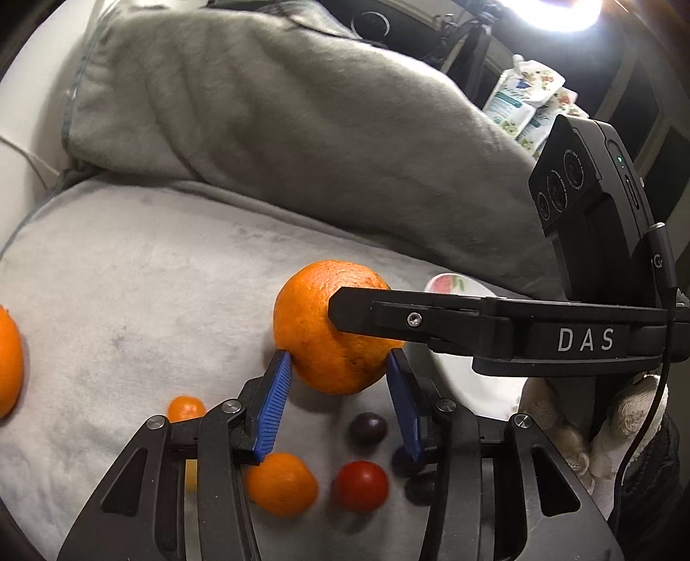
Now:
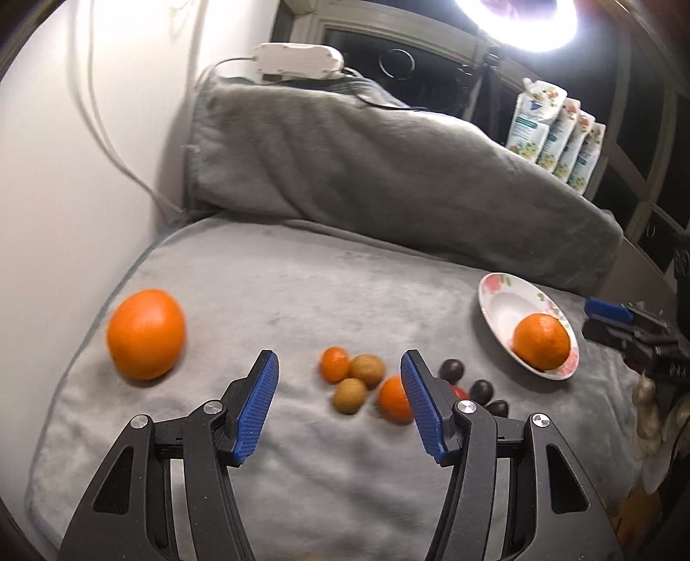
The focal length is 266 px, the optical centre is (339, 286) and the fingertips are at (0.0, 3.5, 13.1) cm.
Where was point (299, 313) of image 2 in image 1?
[153, 328]
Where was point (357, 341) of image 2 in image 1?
[228, 379]
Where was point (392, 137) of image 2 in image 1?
[324, 71]
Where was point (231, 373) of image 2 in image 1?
[67, 419]
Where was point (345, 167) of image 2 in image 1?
[250, 110]
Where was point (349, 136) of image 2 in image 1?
[262, 66]
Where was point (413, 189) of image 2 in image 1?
[345, 147]
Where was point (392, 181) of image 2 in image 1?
[315, 132]
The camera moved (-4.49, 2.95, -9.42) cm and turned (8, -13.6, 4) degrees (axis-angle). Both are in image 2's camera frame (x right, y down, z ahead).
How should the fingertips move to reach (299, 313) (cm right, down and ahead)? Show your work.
In image 1: (153, 328)
Lens distortion: too large to triangulate
Estimated depth ≈ 25.2 cm
Right of the camera = (x - centre x) * depth / focal length = (299 - 339) * 25.2 / 266 = -3.8 cm
Down from the camera = (y - centre y) * depth / focal length = (313 - 286) * 25.2 / 266 = 2.6 cm
Offset = (right, down, depth) - fingertips = (-3.8, 2.6, 25.2) - (0.0, 3.5, 13.1) = (-3.8, -0.9, 12.1) cm
Between the fingers? no
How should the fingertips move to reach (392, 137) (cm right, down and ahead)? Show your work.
In image 1: (324, 71)
Lens distortion: too large to triangulate
Estimated depth ≈ 27.8 cm
Right of the camera ≈ 6.3 cm
Down from the camera ≈ -17.9 cm
Offset = (right, down, depth) - fingertips = (6.3, -17.9, 27.8) - (0.0, 3.5, 13.1) = (6.3, -21.4, 14.7) cm
Between the fingers? no
